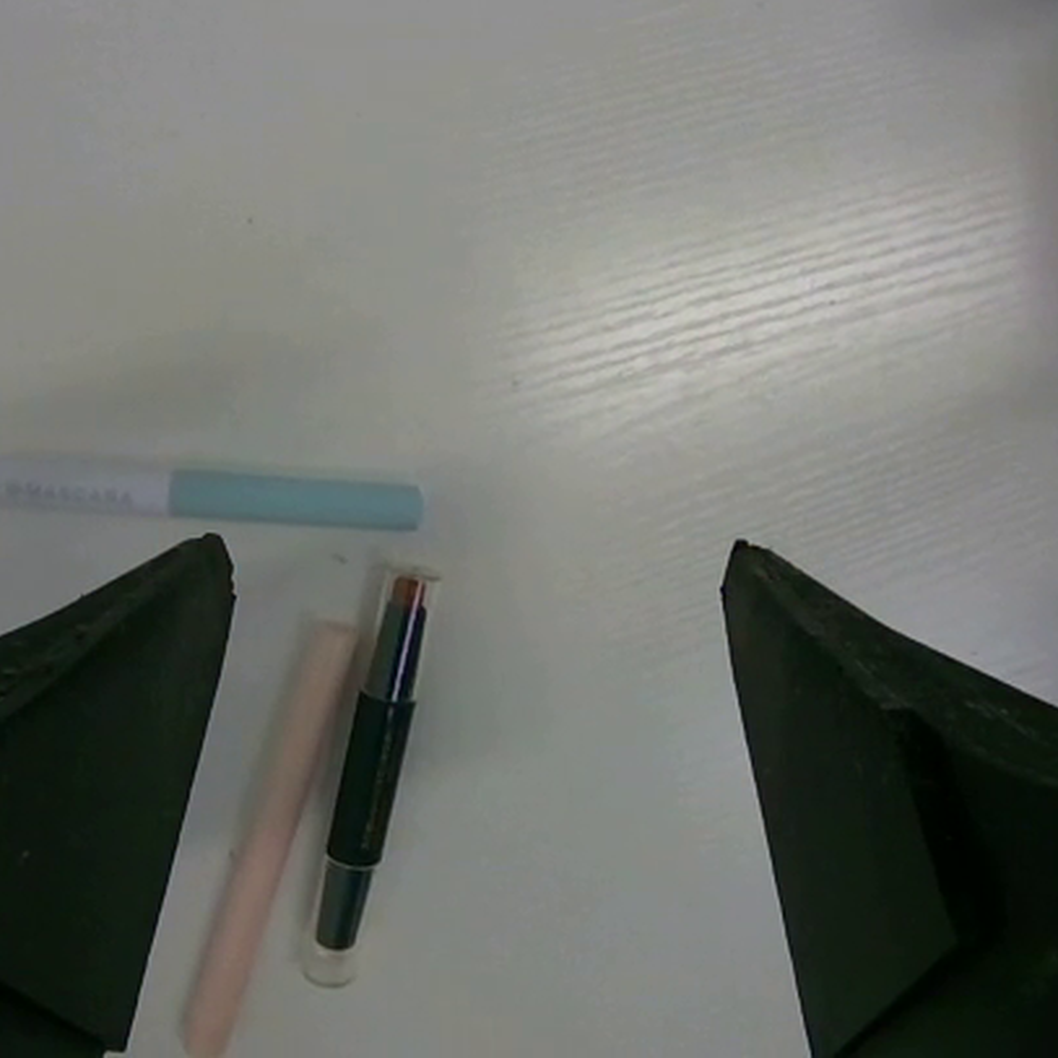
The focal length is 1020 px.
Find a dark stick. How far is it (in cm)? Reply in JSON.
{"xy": [370, 786], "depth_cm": 28.6}
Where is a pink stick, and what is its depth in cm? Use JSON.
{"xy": [266, 851], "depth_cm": 29.5}
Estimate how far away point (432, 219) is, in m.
0.293
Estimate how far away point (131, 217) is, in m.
0.287
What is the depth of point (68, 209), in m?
0.285
